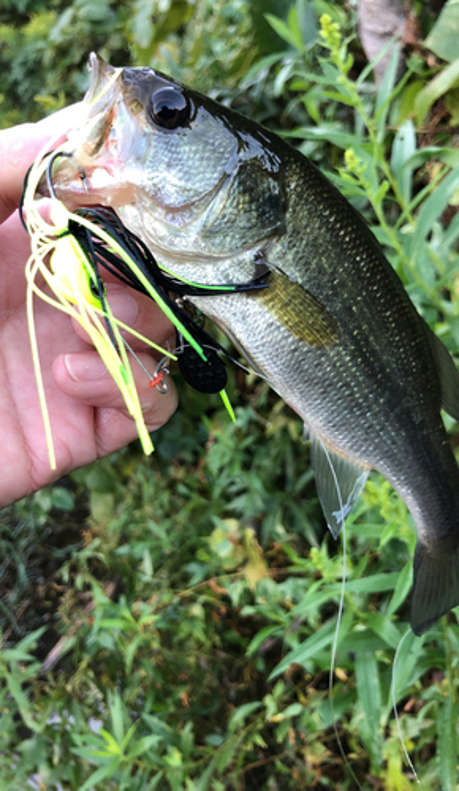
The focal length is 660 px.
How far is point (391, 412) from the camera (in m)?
0.257
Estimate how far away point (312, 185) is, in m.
0.230
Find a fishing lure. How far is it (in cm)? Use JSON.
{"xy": [89, 306], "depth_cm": 20.7}
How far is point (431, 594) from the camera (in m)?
0.267
